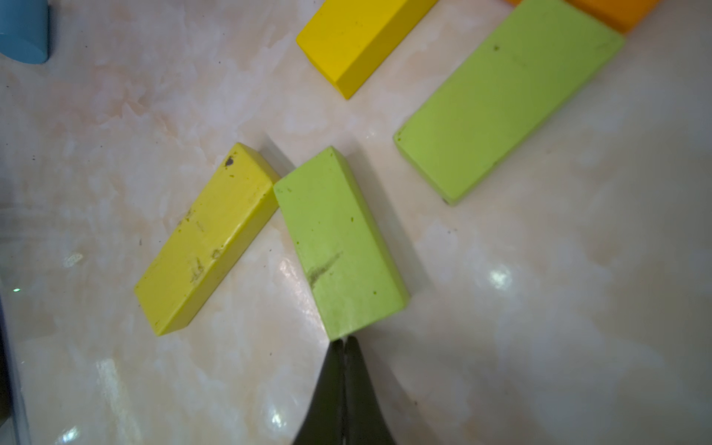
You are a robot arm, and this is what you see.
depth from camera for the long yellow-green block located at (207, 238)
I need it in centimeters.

11.1 cm

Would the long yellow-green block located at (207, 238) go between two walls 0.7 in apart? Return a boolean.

false

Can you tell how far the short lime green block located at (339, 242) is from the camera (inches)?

3.4 in

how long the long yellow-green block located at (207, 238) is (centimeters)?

9.1 cm

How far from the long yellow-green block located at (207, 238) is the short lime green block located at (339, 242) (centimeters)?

6.5 cm

